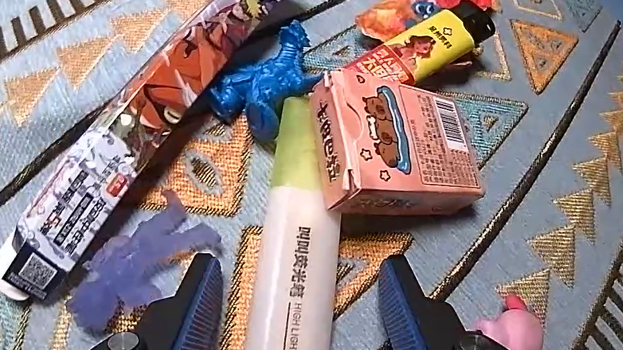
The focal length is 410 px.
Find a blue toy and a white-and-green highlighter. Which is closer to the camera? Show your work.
Blue toy: pixel (265, 84), depth ≈ 14.2 cm
White-and-green highlighter: pixel (295, 282), depth ≈ 10.6 cm
Depths: 10.6 < 14.2
Closer to the camera: white-and-green highlighter
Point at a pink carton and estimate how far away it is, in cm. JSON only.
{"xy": [396, 148], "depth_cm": 11.6}
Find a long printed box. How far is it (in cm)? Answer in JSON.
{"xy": [160, 121], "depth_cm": 12.8}
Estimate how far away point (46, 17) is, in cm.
15.5
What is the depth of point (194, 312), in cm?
9.1
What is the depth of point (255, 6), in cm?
15.1
